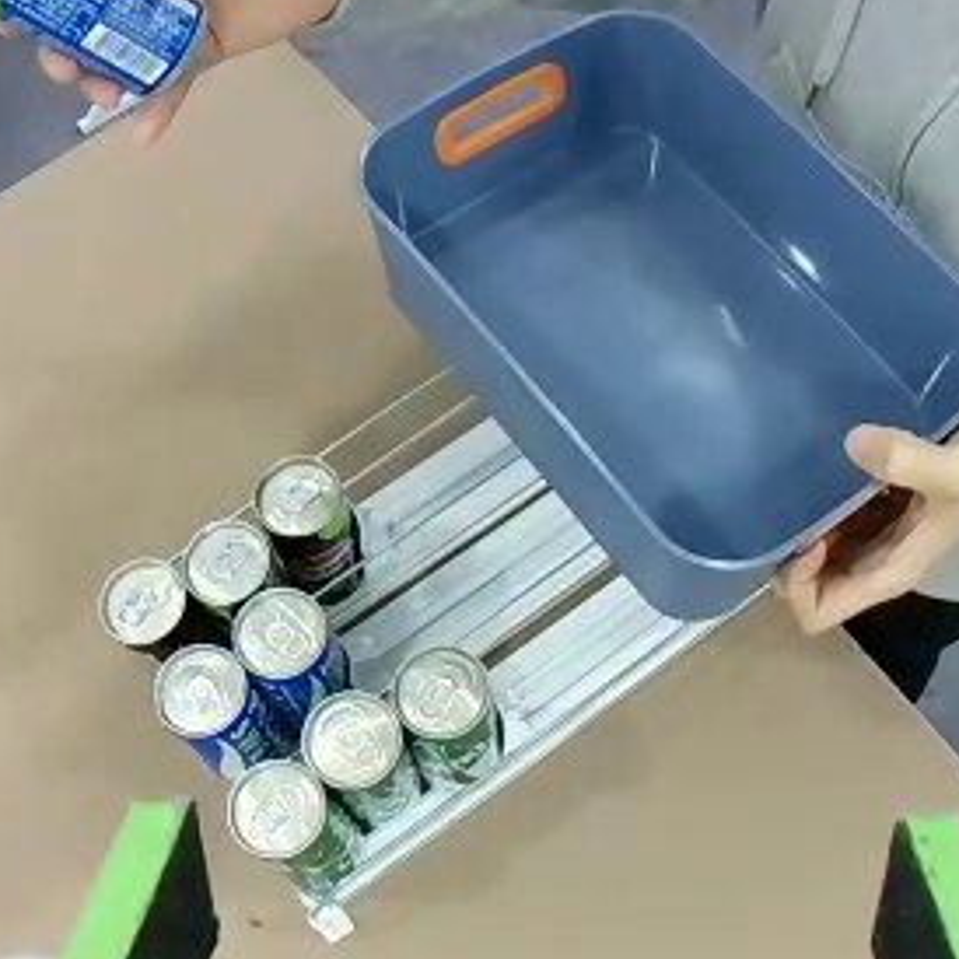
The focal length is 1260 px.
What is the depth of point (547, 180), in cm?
67.5
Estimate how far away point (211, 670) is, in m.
0.652
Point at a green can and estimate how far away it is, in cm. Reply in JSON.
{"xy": [442, 694], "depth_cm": 64.7}
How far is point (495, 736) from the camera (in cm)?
71.7
